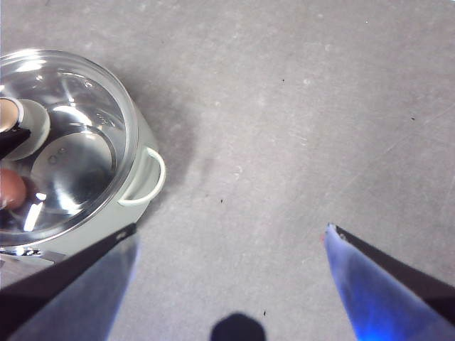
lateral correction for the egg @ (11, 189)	Left
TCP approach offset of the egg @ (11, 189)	0.246 m
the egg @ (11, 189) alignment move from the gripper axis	0.273 m to the left; 0.094 m down
